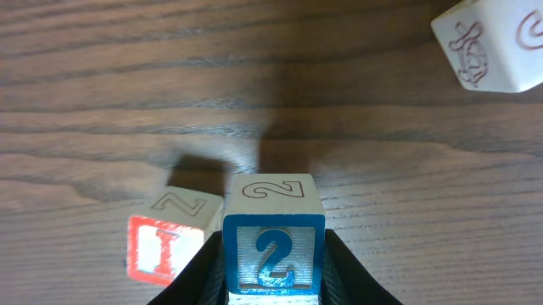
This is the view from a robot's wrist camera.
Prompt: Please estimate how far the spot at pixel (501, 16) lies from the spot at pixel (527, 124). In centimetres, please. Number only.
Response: 5.9

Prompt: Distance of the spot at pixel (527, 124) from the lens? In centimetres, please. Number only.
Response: 11.0

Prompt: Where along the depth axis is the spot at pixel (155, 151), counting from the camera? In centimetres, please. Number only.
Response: 13.0

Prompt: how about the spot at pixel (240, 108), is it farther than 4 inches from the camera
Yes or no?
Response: Yes.

